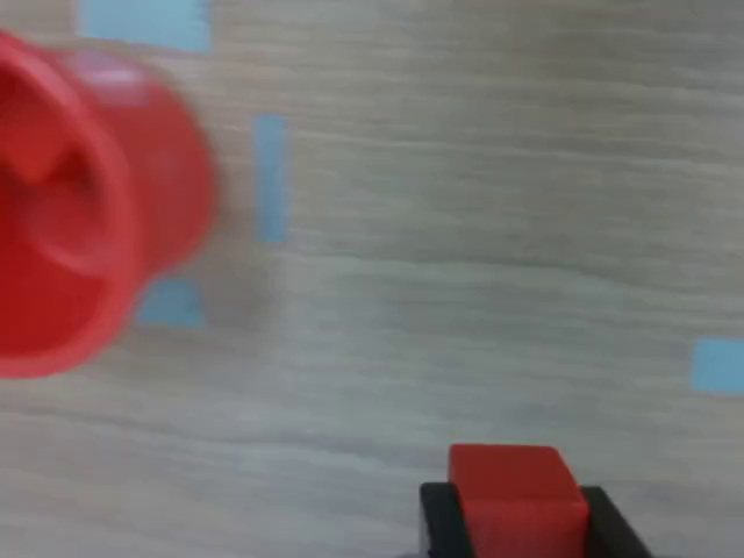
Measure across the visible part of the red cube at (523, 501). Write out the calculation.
Actual size ~ 2.4 cm
Opposite edges: (460, 501), (584, 501)
Size in pixels = 584 - 460 = 124 px
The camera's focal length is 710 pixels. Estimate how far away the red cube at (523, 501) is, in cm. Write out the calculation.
Depth = focal length * actual size / size in pixels = 710 * 2.4 / 124 = 13.7 cm
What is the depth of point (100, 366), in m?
0.28
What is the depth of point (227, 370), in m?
0.27
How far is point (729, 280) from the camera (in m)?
0.23
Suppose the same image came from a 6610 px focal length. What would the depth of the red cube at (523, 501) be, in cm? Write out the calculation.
Depth = focal length * actual size / size in pixels = 6610 * 2.4 / 124 = 127.9 cm
